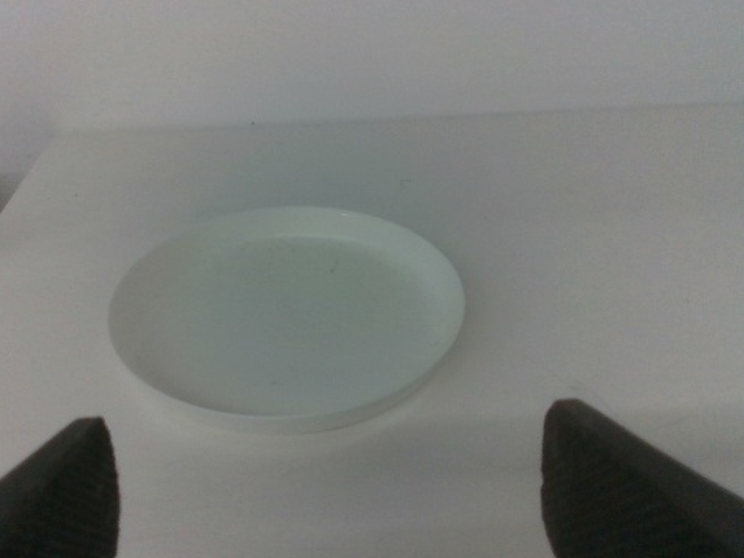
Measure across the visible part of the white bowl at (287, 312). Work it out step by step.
Actual size: about 18.3 cm
Edge pixels: (110, 320), (461, 320)
Size in pixels = 461 - 110 = 351 px
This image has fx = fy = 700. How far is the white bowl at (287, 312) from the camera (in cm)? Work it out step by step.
Depth = focal length * actual size / size in pixels = 700 * 18.3 / 351 = 36.5 cm
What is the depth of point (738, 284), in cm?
40.2
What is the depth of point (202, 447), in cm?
31.4
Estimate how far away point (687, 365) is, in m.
0.35
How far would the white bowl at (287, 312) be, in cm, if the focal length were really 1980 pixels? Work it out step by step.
Depth = focal length * actual size / size in pixels = 1980 * 18.3 / 351 = 103.2 cm
